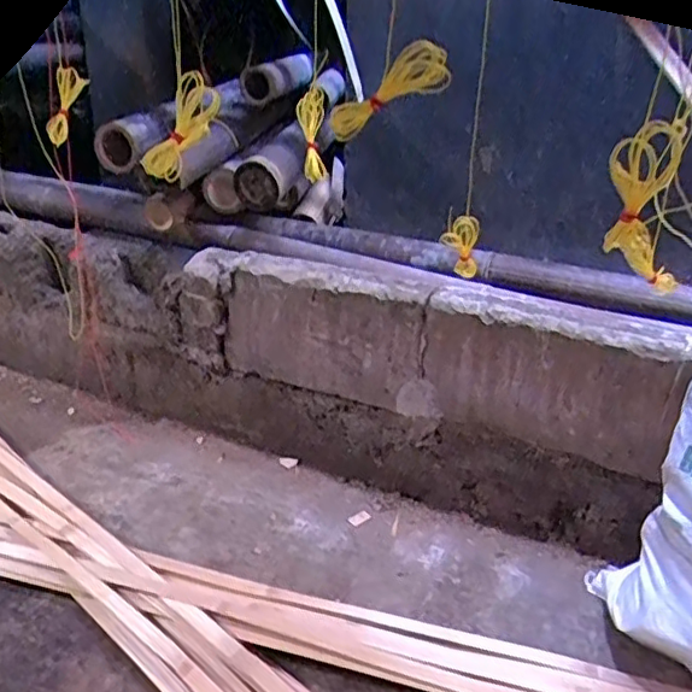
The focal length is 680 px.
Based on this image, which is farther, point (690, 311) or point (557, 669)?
point (690, 311)

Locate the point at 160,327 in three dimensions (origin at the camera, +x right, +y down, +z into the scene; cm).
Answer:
(-32.8, -3.3, 121.4)

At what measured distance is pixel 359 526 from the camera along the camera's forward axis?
104.2 centimetres

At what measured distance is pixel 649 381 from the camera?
0.880 metres

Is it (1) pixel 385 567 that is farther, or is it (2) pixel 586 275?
(2) pixel 586 275

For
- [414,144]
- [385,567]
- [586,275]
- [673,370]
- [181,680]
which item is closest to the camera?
[181,680]

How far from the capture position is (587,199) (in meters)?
1.048

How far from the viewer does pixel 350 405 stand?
1.076 metres

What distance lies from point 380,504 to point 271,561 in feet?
0.667

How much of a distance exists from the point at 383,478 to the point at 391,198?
0.607 meters

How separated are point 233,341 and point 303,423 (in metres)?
0.179

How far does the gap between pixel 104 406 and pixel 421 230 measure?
730 mm

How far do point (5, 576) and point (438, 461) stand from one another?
62.3 centimetres

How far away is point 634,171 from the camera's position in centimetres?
43.5

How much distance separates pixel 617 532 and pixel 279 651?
0.509 metres

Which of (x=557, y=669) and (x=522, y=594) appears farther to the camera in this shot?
(x=522, y=594)

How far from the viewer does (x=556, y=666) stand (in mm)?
817

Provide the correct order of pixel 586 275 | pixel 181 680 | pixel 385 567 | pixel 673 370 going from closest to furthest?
1. pixel 181 680
2. pixel 673 370
3. pixel 385 567
4. pixel 586 275

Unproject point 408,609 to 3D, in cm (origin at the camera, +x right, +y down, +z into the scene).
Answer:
(8.3, 35.2, 91.2)

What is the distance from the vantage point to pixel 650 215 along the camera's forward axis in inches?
23.16

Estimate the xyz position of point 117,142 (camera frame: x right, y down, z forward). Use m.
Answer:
(-0.390, -0.347, 1.168)

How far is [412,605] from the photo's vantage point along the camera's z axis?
91.8cm

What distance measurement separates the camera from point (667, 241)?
0.624 metres
